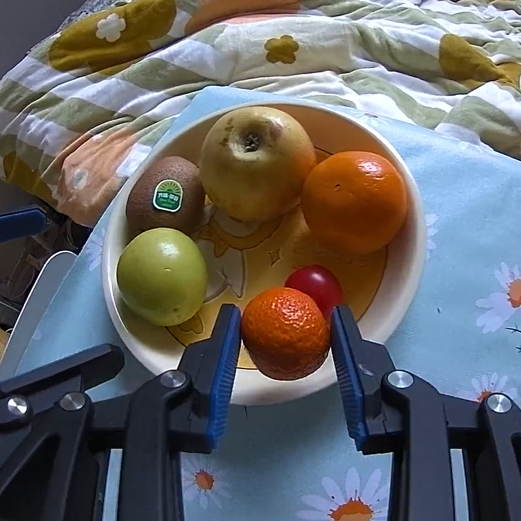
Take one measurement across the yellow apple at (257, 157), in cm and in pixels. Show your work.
Actual size: about 6.9 cm
Endpoints: (229, 217), (279, 110)
Size in pixels = sqrt((279 - 229)^2 + (217 - 110)^2) = 118 px
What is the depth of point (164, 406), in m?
0.068
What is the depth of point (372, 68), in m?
0.540
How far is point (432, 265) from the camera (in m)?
0.195
